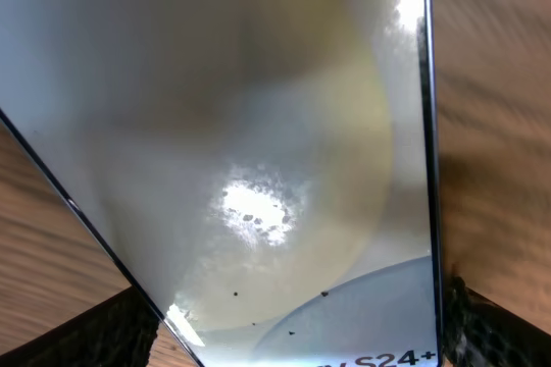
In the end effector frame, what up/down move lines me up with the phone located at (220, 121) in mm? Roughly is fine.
up: 53
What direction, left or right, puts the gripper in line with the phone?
left
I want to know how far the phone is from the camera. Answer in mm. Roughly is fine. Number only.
69
